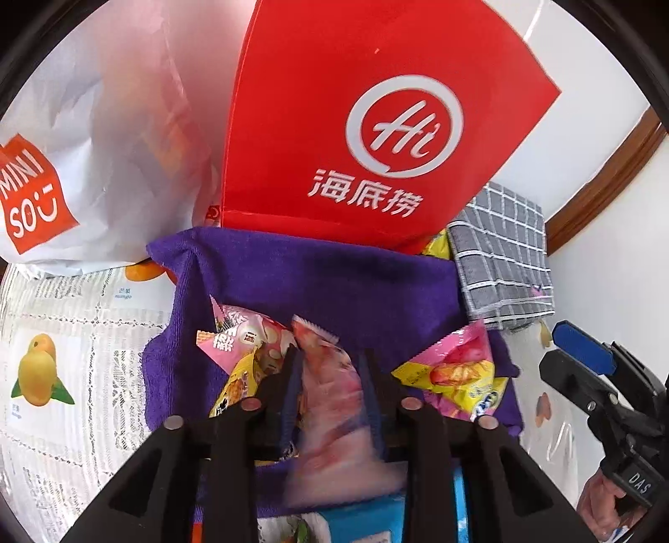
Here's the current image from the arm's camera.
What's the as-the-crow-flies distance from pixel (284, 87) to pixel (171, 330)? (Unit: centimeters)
It's about 16.0 centimeters.

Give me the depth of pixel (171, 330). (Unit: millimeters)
Roughly 141 millimeters from the viewpoint.

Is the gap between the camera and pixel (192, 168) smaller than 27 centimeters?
yes

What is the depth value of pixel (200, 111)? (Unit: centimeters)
Estimated at 18.4 centimeters.

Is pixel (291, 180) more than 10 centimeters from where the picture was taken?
yes

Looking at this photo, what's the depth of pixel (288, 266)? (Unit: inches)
Looks like 8.7 inches.

